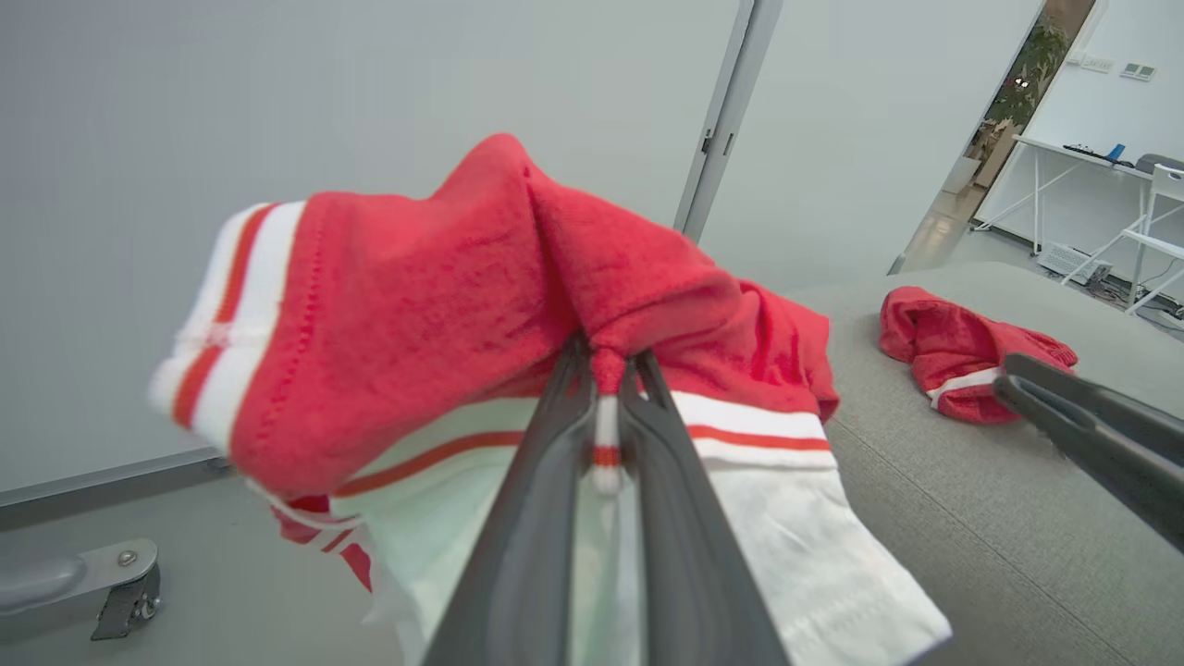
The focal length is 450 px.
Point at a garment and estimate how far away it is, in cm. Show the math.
Location: (943, 339)
Edges: (949, 415), (985, 317)
Size in the image = sqrt((985 - 949)**2 + (415 - 317)**2) = 104 px
Physical size ~ 9.7 cm
Distance = focal length * physical size / size in the image = 450 * 9.7 / 104 = 42.0 cm
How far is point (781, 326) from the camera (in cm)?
13.7
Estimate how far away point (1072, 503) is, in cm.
34.0
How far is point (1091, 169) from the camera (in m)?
2.757
